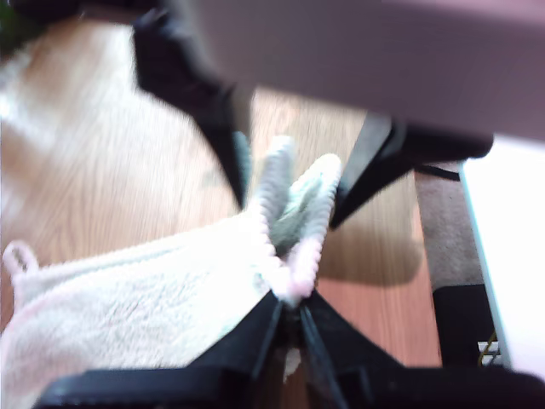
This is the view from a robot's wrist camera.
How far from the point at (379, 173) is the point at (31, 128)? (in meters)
roughly 0.404 m
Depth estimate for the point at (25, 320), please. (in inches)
roughly 10.6 in
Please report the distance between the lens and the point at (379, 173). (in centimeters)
roughly 15.4 cm
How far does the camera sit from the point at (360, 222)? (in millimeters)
roughly 253 mm
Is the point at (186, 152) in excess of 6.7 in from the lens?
yes
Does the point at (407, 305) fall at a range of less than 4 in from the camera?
no
